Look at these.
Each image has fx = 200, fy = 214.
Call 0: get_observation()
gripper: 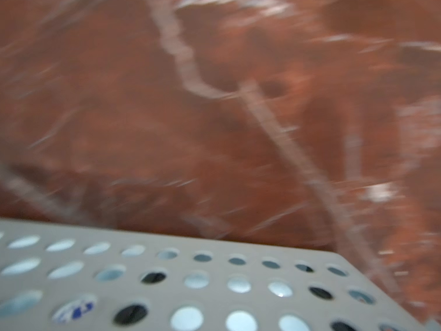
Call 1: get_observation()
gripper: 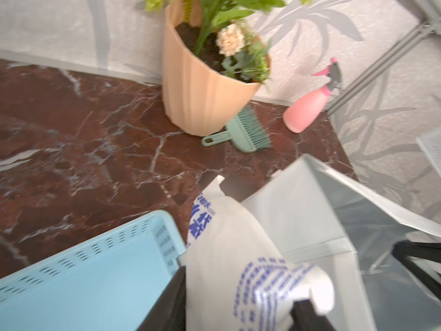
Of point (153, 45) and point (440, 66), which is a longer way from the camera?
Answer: point (440, 66)
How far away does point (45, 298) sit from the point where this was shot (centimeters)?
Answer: 25.8
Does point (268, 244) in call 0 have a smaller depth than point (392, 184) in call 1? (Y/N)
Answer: Y
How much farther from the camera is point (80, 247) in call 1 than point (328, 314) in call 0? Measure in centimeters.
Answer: 16.9
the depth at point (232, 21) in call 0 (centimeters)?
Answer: 9.7
